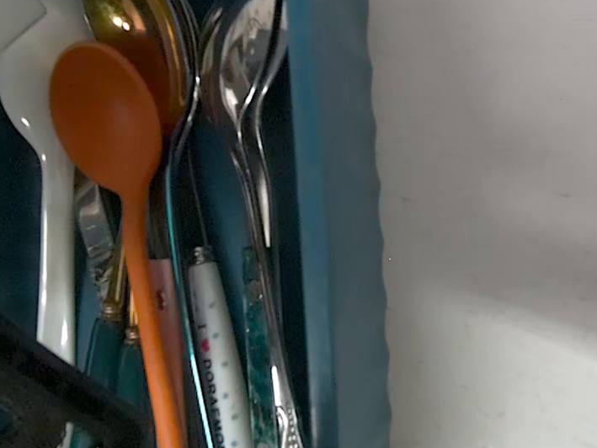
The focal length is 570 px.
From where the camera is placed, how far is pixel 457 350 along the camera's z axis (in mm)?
157

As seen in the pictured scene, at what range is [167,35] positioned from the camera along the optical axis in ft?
0.59

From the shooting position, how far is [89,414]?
13.9 cm

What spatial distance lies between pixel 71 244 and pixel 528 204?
0.528 ft

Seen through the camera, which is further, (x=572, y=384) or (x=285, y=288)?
(x=285, y=288)

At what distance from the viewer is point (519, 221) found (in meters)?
0.15

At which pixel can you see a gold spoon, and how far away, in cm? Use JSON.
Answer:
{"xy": [126, 2], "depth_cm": 17.9}

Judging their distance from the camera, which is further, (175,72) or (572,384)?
(175,72)

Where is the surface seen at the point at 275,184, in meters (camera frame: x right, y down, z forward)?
(-0.006, -0.011, 0.172)

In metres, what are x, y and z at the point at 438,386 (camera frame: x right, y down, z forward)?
(0.041, 0.043, 0.160)

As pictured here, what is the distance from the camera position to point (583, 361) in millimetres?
141

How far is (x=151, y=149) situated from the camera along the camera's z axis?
187 mm

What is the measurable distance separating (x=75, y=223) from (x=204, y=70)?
7.8 centimetres

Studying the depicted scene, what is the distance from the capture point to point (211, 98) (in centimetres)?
17.8

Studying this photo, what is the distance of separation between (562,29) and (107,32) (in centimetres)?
13.6

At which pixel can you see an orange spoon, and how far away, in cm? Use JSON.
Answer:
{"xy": [109, 125], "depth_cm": 18.8}

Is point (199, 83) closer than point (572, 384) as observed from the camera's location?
No

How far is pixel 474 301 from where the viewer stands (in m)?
0.15

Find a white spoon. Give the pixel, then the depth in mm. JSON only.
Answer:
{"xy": [52, 230], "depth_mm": 214}

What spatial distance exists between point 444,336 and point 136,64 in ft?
0.40
